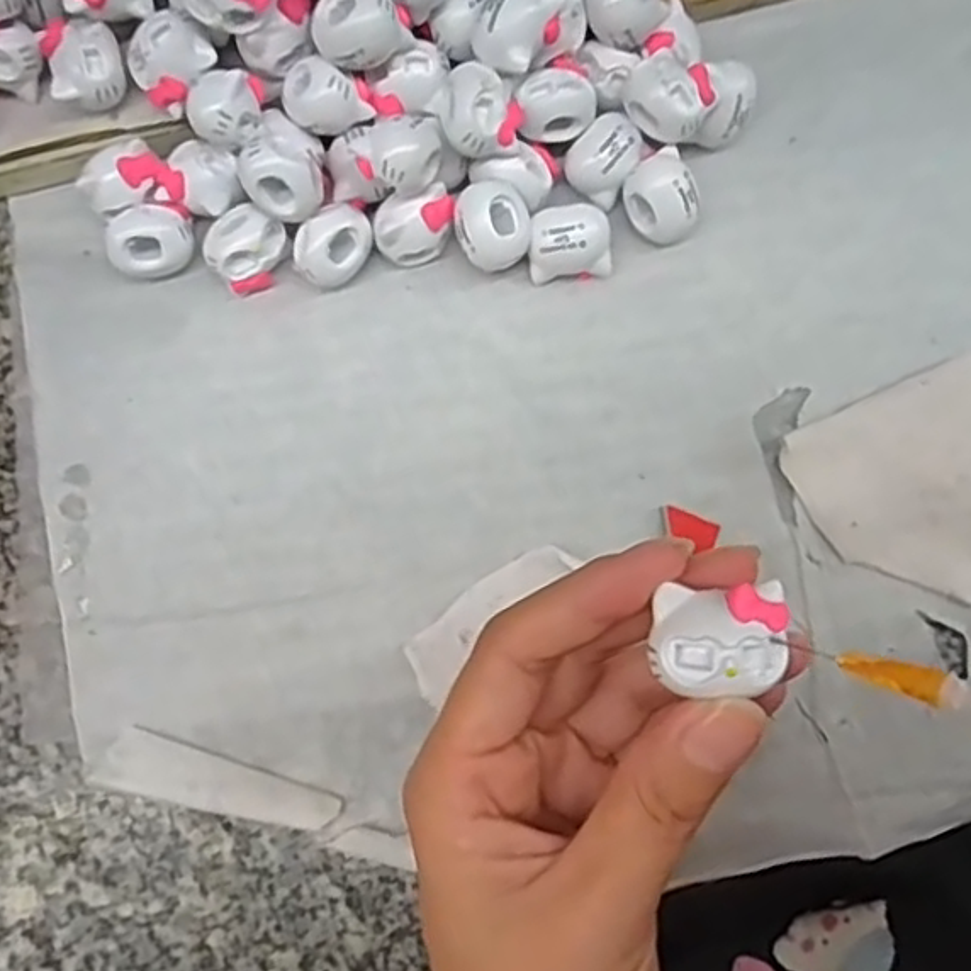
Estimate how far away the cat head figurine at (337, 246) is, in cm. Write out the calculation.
Opposite edges: (332, 204), (332, 289)
Real span ~ 2.6 cm
Span in the image = 289 - 204 = 85 px
Focal length ~ 950 px
Distance from the camera = focal length * real span / span in the image = 950 * 2.6 / 85 = 29.1 cm
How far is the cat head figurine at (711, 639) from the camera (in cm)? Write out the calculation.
Opposite edges: (648, 641), (790, 642)
Real span ~ 2.6 cm
Span in the image = sqrt((790 - 648)**2 + (642 - 641)**2) = 142 px
Distance from the camera = focal length * real span / span in the image = 950 * 2.6 / 142 = 17.4 cm
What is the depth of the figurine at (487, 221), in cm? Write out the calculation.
Opposite edges: (491, 179), (491, 273)
Real span ~ 2.8 cm
Span in the image = 273 - 179 = 94 px
Distance from the camera = focal length * real span / span in the image = 950 * 2.8 / 94 = 28.3 cm
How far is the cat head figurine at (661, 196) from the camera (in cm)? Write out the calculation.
Opposite edges: (639, 162), (685, 238)
Real span ~ 2.7 cm
Span in the image = sqrt((685 - 639)**2 + (238 - 162)**2) = 89 px
Distance from the camera = focal length * real span / span in the image = 950 * 2.7 / 89 = 28.8 cm
